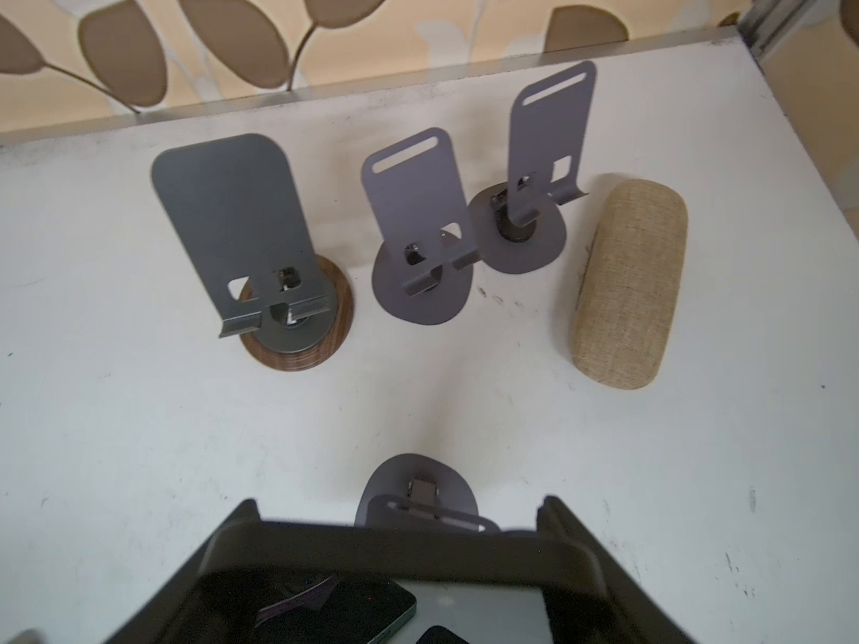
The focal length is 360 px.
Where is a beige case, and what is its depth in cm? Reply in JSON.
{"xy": [626, 284], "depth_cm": 25.8}
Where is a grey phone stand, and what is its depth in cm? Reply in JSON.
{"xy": [417, 491], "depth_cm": 24.3}
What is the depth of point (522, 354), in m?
0.284
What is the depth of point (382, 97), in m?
0.367
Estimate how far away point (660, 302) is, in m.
0.254
